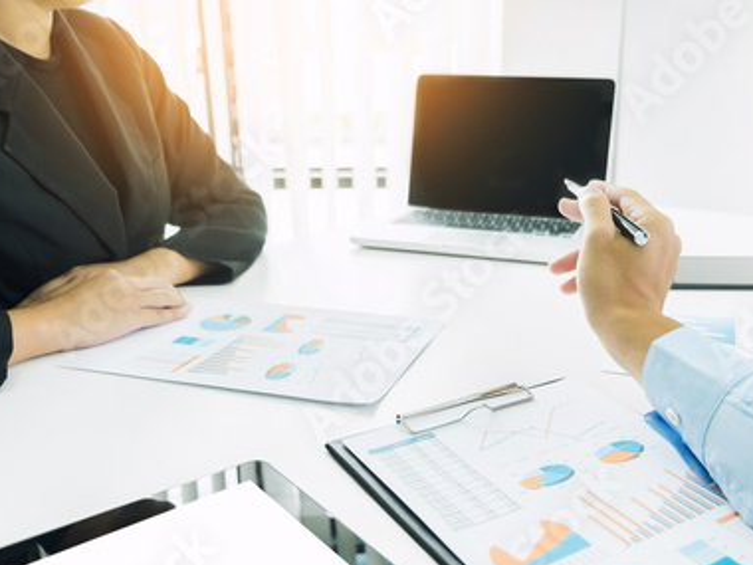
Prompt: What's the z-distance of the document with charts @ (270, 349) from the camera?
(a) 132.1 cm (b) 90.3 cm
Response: b

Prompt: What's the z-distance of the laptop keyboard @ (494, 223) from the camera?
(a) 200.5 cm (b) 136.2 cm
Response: b

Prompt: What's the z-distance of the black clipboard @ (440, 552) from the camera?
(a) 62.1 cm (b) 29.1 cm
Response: a

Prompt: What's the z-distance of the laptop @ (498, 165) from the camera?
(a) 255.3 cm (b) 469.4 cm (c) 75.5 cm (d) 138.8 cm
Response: d

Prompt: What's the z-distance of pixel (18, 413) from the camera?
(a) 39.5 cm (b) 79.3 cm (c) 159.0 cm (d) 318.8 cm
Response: b

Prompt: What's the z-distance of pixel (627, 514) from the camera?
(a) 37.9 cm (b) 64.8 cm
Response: b

